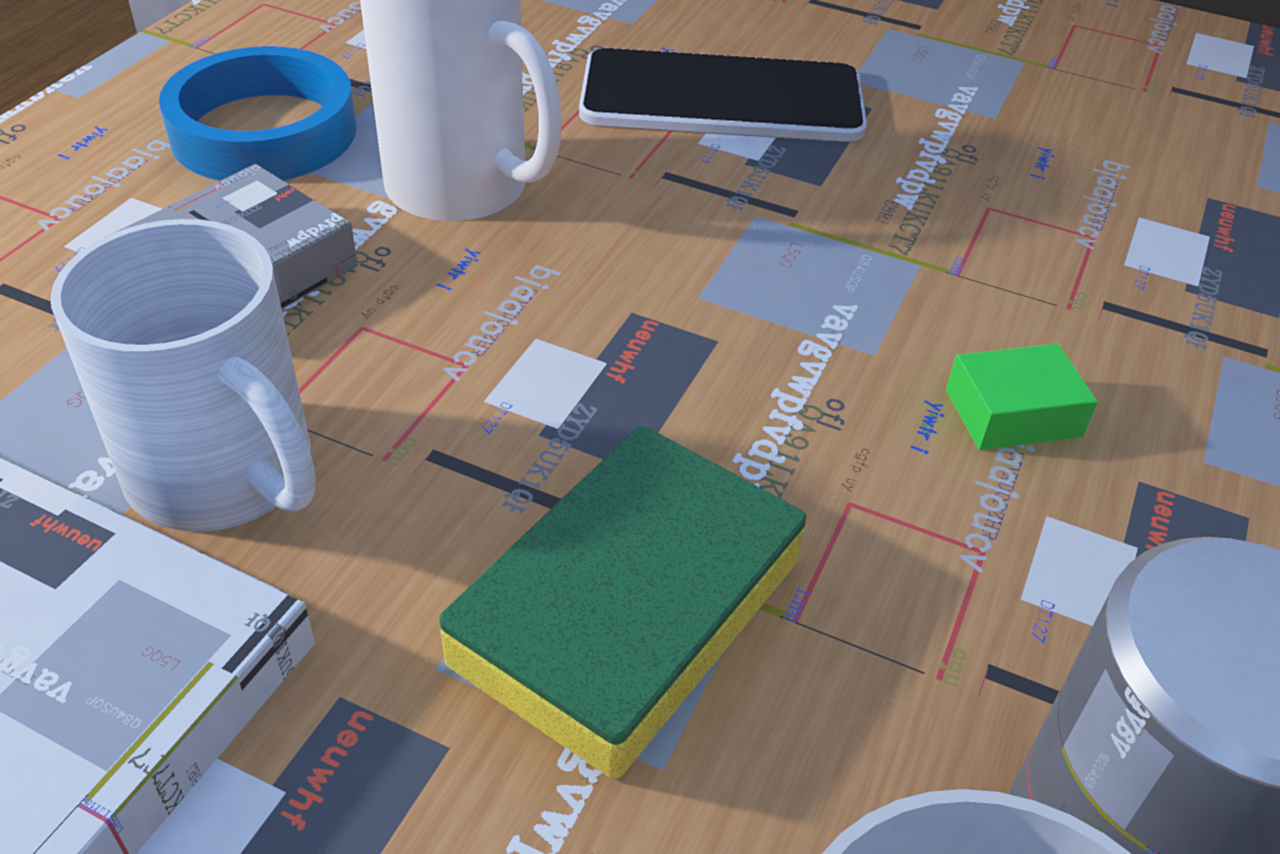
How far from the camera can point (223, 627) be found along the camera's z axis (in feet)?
1.281

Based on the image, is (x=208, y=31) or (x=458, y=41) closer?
(x=458, y=41)

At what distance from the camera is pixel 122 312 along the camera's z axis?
44.6 centimetres

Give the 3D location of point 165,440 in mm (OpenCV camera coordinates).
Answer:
(-161, 5, 416)

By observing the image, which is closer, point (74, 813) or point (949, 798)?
point (949, 798)

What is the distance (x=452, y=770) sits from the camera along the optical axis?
1.264 ft

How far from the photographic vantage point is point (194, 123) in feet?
1.969

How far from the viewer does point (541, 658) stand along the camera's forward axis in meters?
0.384

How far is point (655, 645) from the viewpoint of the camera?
38.9 centimetres

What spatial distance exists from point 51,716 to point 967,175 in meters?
0.492

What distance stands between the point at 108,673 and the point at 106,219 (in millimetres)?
284

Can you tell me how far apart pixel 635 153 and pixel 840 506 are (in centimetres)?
25.6

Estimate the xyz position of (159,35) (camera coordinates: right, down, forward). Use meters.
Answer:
(-0.279, -0.227, 0.709)

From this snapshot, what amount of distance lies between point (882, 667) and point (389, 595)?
0.174 m

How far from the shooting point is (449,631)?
0.393 metres

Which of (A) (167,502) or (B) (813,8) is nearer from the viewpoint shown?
(A) (167,502)

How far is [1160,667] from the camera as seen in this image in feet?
0.954
